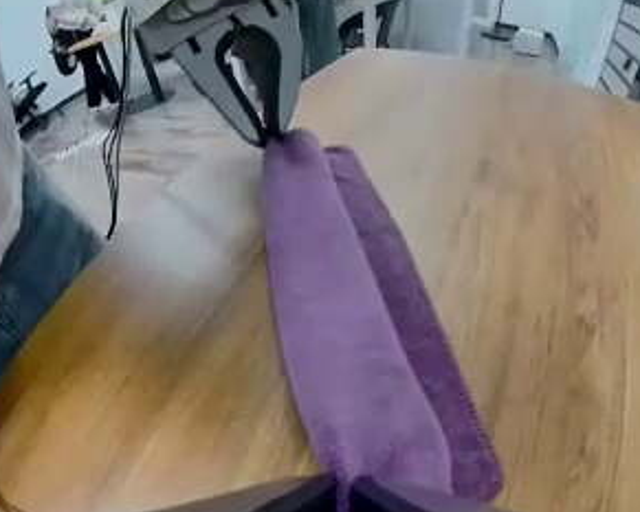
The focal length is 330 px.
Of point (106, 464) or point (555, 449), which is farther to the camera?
point (106, 464)

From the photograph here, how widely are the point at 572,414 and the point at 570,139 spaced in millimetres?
307

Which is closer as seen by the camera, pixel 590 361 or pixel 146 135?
pixel 590 361

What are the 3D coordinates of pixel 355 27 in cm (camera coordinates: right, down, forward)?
(18.8, -141.0, 187.5)

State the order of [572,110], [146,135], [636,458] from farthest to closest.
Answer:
[146,135], [572,110], [636,458]

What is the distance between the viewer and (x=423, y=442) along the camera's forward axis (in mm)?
114

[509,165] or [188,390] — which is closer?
[188,390]

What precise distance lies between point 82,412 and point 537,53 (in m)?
4.522

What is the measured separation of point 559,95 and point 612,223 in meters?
0.283

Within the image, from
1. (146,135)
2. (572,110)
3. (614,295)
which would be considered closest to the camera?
(614,295)

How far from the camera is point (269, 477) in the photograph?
0.128m

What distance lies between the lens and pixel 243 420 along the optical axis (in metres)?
0.149

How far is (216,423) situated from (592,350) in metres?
0.208

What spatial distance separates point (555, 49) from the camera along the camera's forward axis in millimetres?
3081

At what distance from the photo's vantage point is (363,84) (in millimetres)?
424

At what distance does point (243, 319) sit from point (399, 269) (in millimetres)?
99

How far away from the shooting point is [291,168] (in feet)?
0.840

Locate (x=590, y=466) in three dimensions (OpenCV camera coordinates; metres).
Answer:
(0.125, 0.093, 0.103)

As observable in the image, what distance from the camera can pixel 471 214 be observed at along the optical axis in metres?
0.227

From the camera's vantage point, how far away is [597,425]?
0.115 meters

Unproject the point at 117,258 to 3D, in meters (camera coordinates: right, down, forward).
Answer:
(-0.163, -0.002, 0.250)

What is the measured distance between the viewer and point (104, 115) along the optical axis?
10.099 feet

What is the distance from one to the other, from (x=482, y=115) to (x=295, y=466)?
1.253 ft
